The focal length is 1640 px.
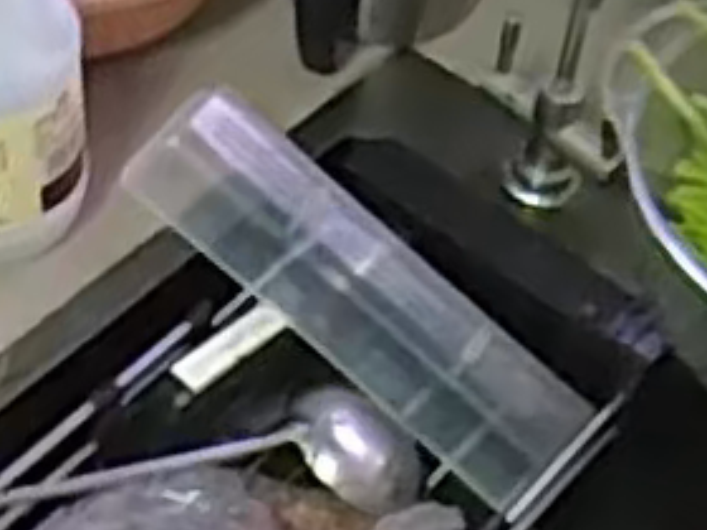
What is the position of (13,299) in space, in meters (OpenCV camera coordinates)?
(-0.165, 0.017, 0.793)

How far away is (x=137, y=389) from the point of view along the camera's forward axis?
0.79m

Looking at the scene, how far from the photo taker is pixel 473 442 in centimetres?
83.9

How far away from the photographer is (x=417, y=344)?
831 millimetres

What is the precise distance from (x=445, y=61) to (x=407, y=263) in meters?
0.14

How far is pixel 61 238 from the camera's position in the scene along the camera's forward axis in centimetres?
80.9

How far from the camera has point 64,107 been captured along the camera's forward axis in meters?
0.74

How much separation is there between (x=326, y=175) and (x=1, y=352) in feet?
0.60

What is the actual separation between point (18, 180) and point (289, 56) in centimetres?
21.1

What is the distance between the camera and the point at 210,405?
79.7 centimetres

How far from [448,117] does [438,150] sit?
2.0cm

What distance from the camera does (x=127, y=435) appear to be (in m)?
0.80

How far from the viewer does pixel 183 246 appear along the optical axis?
81.2 centimetres

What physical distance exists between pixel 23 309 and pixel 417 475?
20.9 centimetres

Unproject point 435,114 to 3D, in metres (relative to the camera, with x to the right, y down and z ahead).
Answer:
(0.047, -0.087, 0.951)

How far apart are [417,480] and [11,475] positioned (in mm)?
198

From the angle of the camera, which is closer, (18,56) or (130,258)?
(18,56)

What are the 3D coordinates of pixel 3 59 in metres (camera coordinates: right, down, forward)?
(-0.152, -0.089, 0.710)

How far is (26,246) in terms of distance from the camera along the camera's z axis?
31.69 inches
